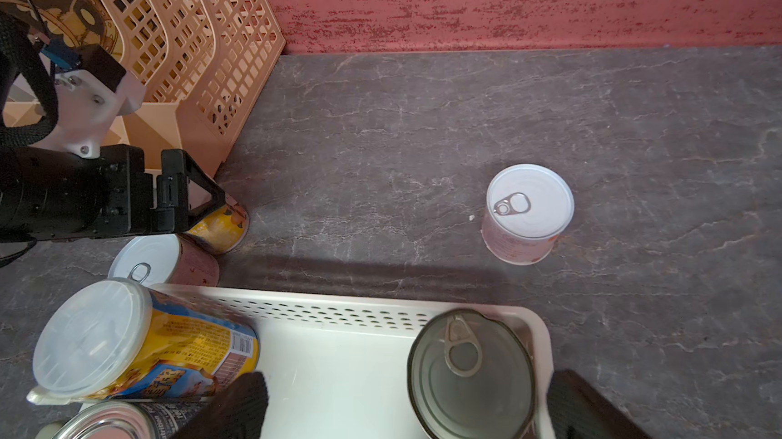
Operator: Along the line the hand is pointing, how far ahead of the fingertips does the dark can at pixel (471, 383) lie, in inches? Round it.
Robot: 2 in.
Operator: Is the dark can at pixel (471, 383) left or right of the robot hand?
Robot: Right.
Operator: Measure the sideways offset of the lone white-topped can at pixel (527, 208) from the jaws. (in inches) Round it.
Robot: 4 in right.
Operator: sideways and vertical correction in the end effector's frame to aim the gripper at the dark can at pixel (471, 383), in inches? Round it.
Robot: 2 in right, then 3 in down.
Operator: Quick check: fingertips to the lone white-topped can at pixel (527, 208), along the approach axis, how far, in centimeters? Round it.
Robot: 19 cm.
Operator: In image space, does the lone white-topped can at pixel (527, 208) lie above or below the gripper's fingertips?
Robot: Above.
